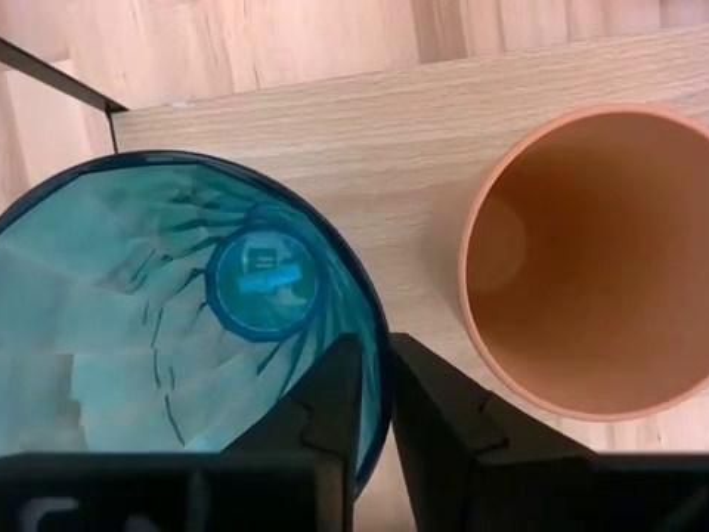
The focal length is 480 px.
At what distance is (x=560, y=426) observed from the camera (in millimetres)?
285

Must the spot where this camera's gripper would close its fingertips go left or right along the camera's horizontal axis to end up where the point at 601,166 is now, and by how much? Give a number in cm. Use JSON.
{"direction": "right", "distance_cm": 8.0}

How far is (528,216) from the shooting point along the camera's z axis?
24.8 centimetres

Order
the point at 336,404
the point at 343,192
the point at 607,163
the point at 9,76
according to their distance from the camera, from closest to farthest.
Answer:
the point at 336,404
the point at 607,163
the point at 343,192
the point at 9,76

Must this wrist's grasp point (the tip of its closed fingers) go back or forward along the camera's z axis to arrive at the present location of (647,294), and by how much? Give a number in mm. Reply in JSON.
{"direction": "forward", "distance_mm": 58}

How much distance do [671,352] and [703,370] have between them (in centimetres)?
1.2

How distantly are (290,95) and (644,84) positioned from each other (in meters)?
0.181

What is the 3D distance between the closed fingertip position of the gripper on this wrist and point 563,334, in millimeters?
112

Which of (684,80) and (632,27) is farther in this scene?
(632,27)

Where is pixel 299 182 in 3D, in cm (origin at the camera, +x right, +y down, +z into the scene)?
(-2.8, -4.2, 24.1)

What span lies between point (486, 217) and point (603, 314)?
0.083 meters

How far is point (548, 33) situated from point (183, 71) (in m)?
0.215

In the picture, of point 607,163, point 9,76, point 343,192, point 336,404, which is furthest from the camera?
point 9,76

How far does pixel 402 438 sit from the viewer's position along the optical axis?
0.094 metres

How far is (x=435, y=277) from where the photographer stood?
0.820 feet

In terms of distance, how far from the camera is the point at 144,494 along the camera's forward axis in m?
0.035

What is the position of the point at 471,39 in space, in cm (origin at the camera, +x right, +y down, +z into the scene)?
(6.8, -13.3, 28.3)

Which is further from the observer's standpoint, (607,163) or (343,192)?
(343,192)

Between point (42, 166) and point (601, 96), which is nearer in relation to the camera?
point (601, 96)

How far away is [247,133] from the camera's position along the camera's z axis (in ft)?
0.777

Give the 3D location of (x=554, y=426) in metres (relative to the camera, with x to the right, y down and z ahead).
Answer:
(0.115, 0.092, 0.278)

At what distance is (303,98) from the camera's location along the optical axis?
238mm

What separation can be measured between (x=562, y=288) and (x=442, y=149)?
0.291 ft

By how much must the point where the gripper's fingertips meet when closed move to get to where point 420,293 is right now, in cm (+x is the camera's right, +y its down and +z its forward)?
(2.8, -0.5, 14.1)

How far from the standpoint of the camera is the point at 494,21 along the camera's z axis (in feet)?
0.928

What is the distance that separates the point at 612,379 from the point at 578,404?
0.024 m

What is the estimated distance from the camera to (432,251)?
24.9cm
